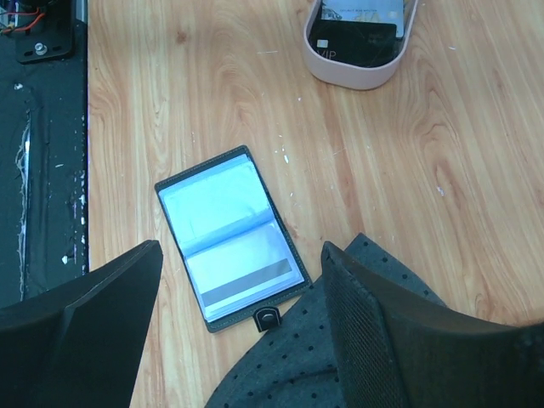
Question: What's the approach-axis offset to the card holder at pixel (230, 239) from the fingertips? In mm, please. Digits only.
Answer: 117

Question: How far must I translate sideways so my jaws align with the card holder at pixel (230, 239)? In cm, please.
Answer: left 1.5

